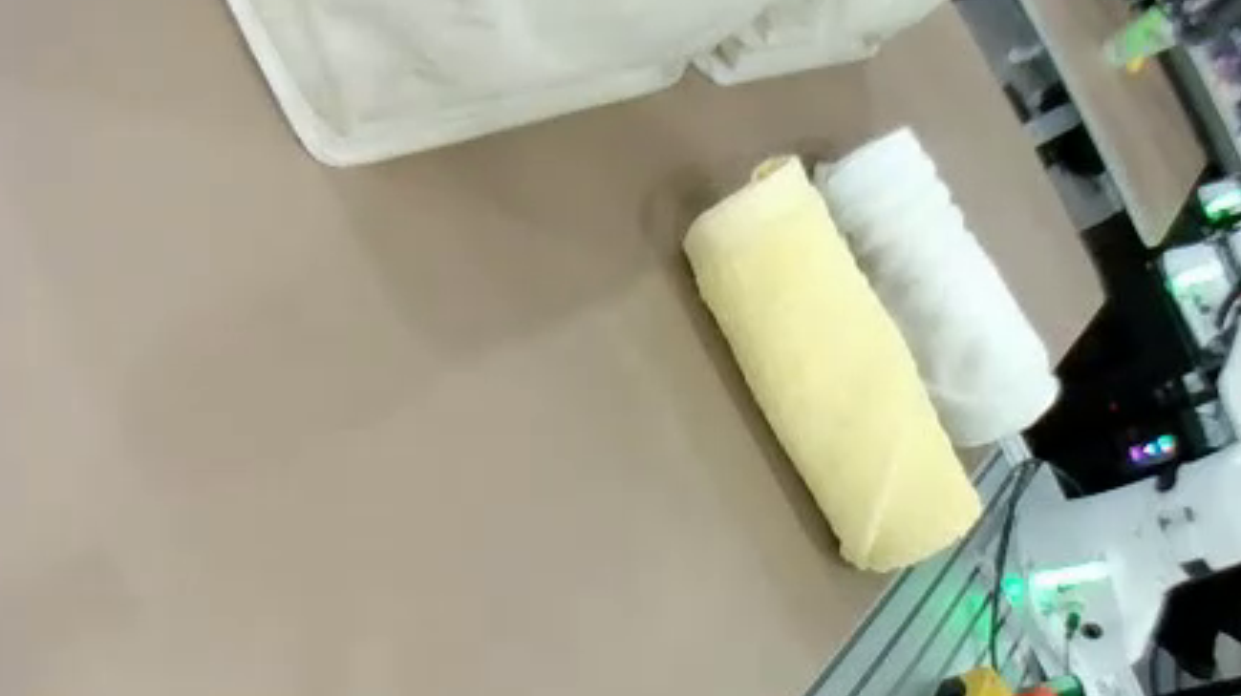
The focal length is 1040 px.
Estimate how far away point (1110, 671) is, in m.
1.04
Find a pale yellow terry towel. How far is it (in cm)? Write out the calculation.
Location: (821, 350)
Edges: (732, 195), (931, 553)
Size in the image = √((931 - 732)² + (553 - 195)²) = 410 px
Real size ≈ 20.8 cm
Distance from the camera = focal length × real size / size in the image = 1040 × 20.8 / 410 = 52.8 cm
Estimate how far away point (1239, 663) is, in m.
2.77
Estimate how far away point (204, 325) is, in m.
0.33
